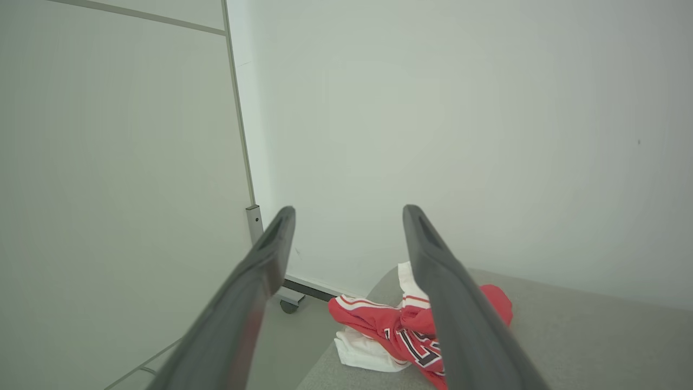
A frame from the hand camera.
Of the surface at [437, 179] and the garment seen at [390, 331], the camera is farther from the surface at [437, 179].
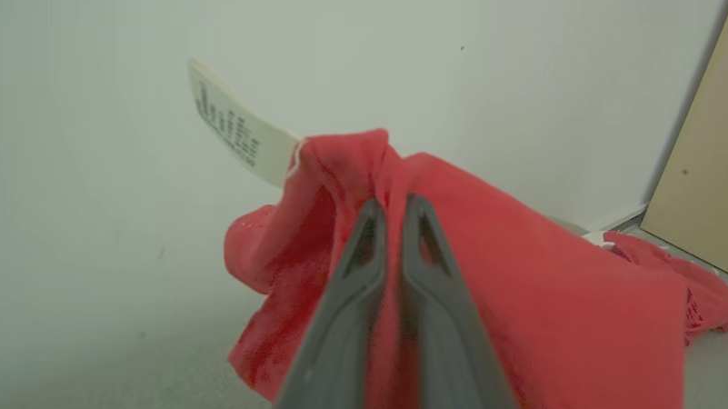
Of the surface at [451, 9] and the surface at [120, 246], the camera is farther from the surface at [451, 9].
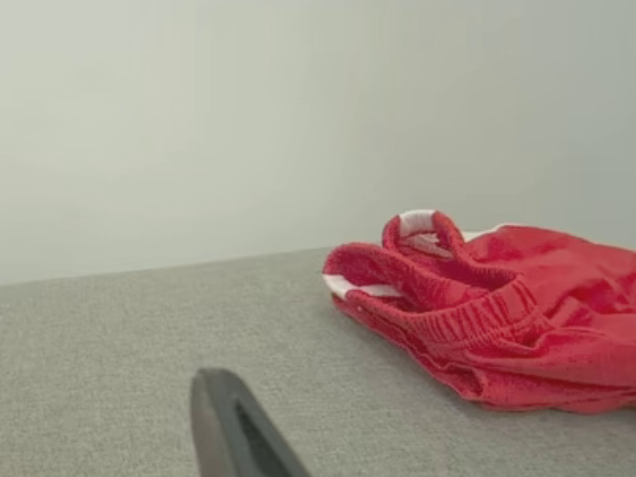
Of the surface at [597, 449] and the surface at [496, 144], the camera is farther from the surface at [496, 144].
